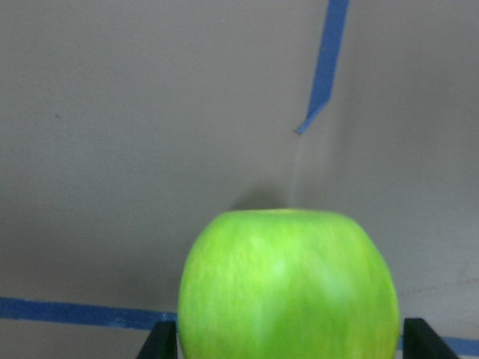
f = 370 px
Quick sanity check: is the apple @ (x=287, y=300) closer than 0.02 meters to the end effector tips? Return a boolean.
False
